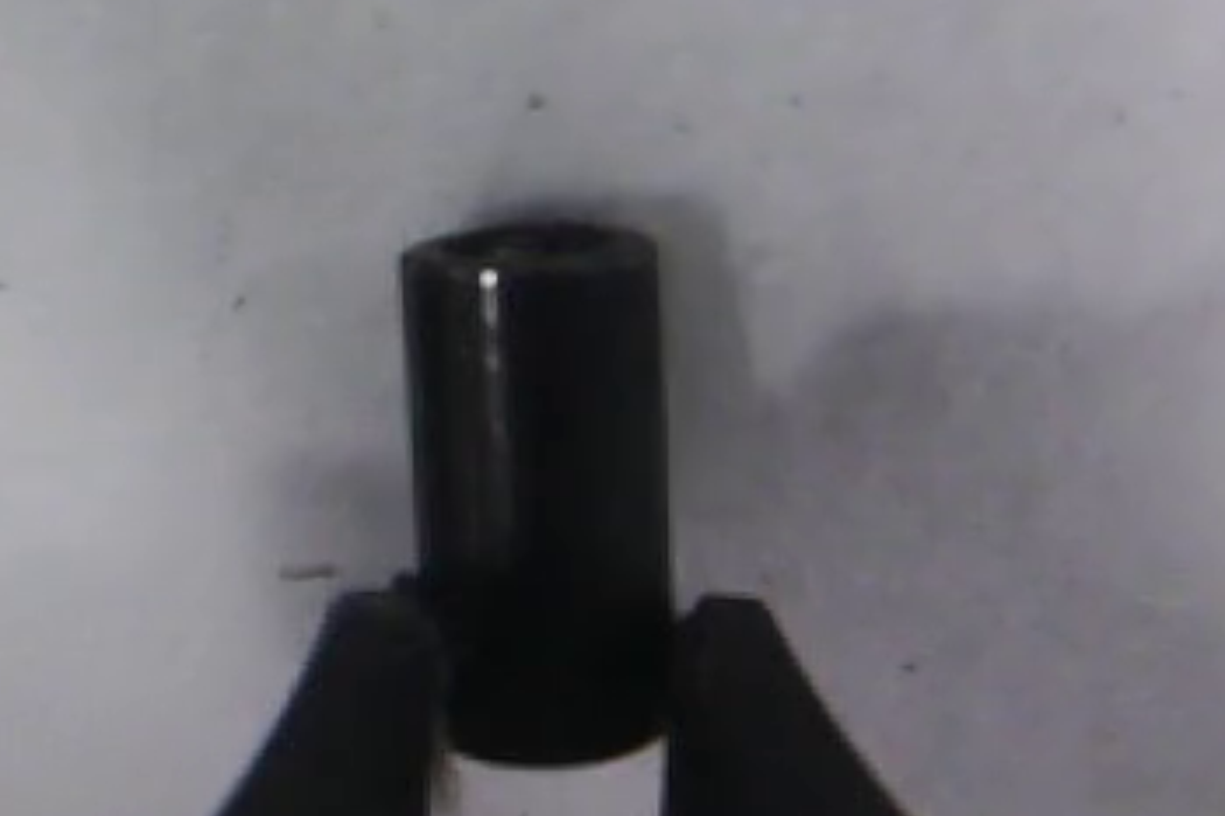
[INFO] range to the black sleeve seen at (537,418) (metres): 0.111
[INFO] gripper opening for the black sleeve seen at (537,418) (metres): 0.017
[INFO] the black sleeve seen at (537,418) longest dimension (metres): 0.036
